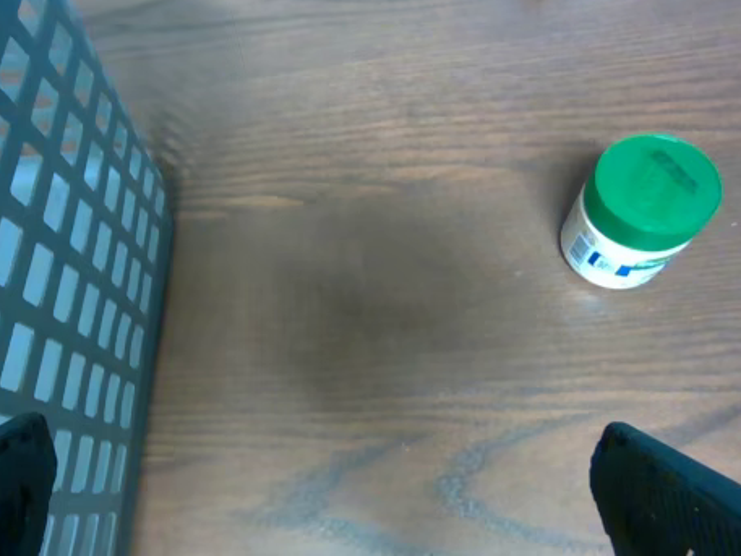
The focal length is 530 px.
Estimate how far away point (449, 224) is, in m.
0.390
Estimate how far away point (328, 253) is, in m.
0.394
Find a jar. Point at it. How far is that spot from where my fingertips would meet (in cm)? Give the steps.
Where the fingertips would meet: pixel (328, 451), depth ≈ 9.5 cm
Jar: pixel (647, 201), depth ≈ 28.7 cm
Ahead = object depth - fingertip depth = 28.7 - 9.5 = 19.2 cm
Right of the fingertips ≈ 17.3 cm
Down from the fingertips ≈ -6.9 cm
Distance = √(ahead² + right² + down²) = √(19.2² + 17.3² + (-6.9)²) = 26.7 cm
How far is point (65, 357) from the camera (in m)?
0.246
